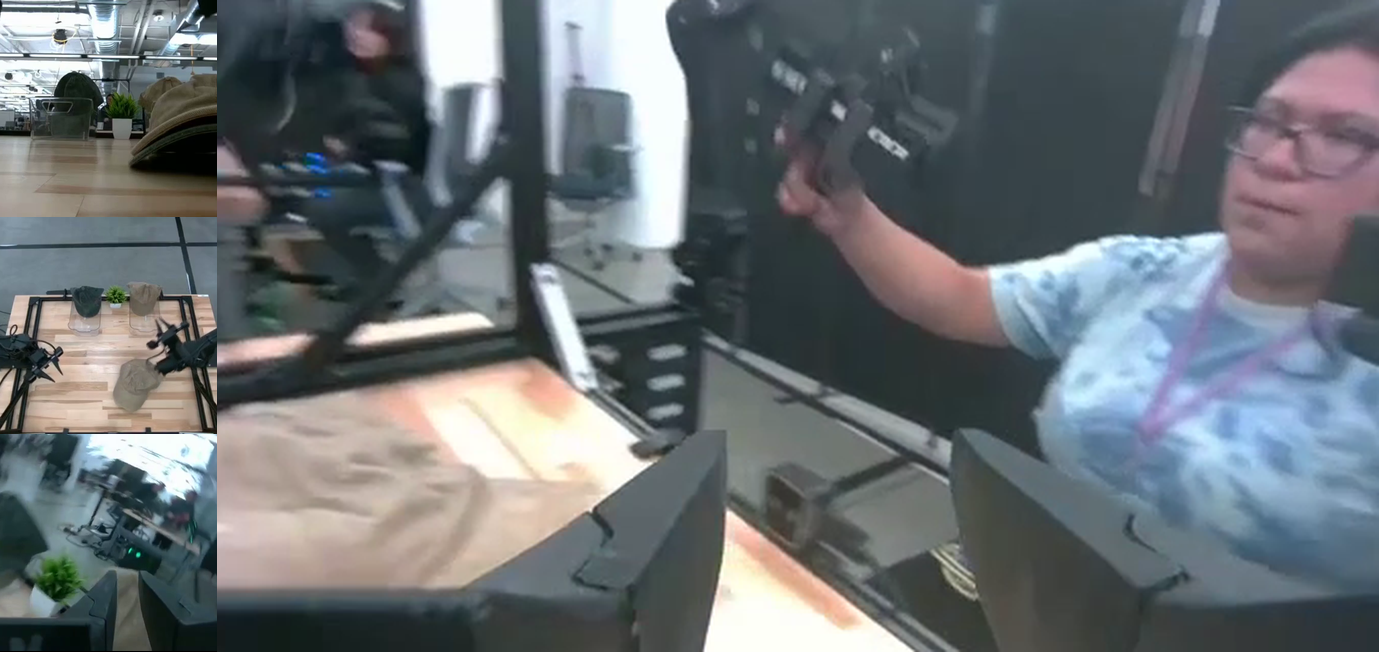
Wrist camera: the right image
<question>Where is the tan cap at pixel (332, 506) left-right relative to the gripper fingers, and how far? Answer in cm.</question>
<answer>left 23.5</answer>
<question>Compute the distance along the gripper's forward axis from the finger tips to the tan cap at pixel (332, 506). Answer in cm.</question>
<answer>18.1</answer>
